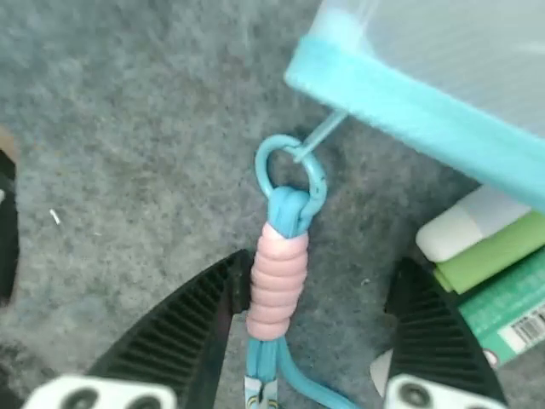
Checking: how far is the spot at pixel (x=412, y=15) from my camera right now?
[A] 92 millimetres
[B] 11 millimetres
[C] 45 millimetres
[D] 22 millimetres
A

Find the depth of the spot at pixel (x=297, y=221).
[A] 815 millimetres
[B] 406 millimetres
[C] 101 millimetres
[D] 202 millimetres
C

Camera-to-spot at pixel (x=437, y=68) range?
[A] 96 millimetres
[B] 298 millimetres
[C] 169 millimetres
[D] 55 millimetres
A

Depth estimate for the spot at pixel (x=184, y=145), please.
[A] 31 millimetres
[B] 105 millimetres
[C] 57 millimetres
B

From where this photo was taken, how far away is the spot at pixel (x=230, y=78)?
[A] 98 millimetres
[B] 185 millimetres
A

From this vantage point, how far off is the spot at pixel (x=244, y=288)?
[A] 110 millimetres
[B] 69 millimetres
A

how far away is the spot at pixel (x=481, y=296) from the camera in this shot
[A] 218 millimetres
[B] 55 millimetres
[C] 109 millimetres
C

